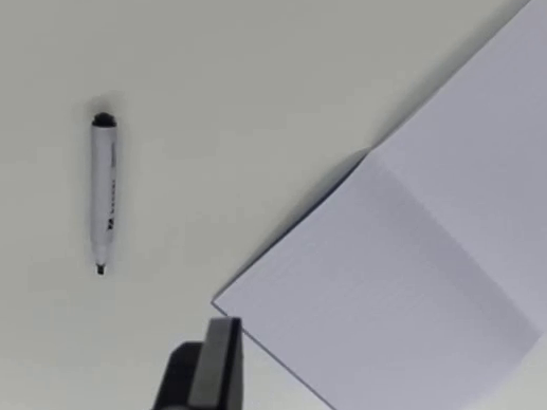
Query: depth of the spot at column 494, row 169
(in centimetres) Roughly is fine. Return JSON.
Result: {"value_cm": 56}
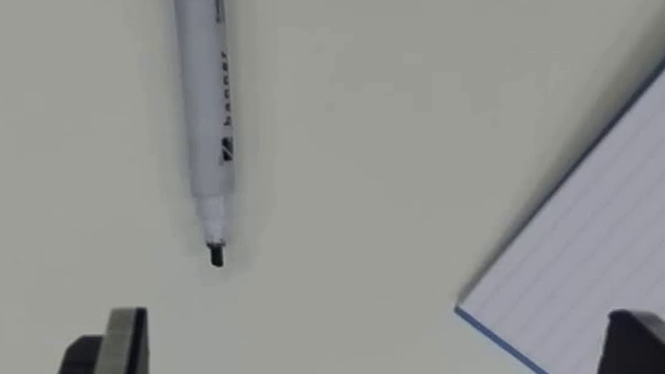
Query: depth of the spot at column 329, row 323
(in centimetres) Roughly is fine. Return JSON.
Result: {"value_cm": 31}
